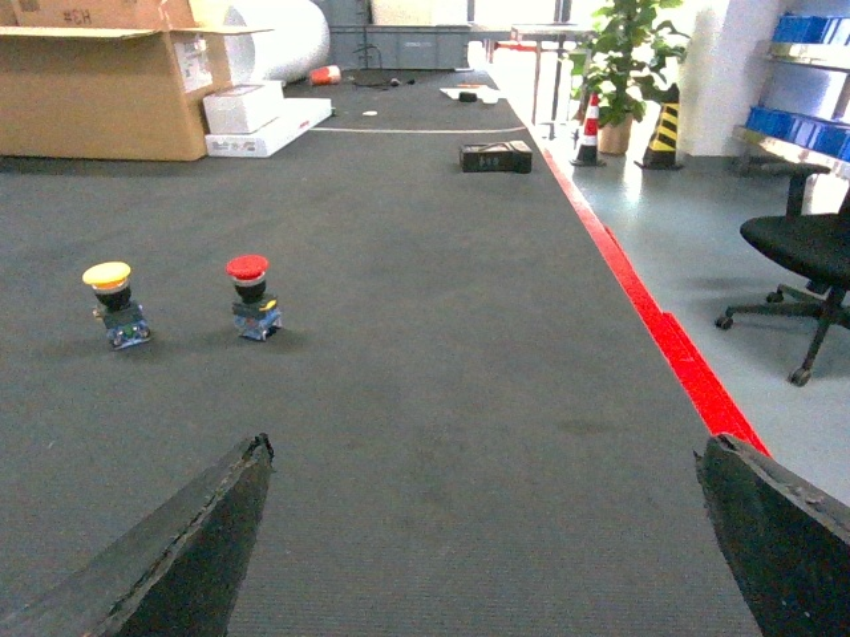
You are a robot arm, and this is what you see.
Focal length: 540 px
Measured at the fingertips, my distance to the red strip at (712, 401) is 43.2 cm.
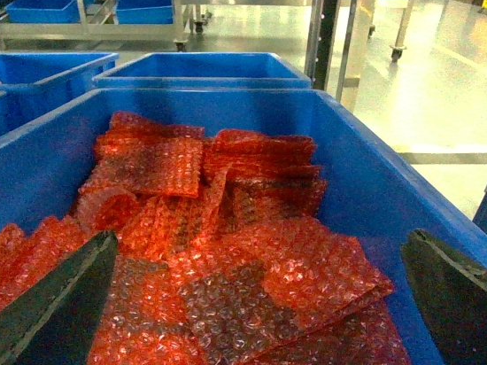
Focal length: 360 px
Measured at the fingertips, my distance to the large blue bin at (34, 167) is 32.2 cm.
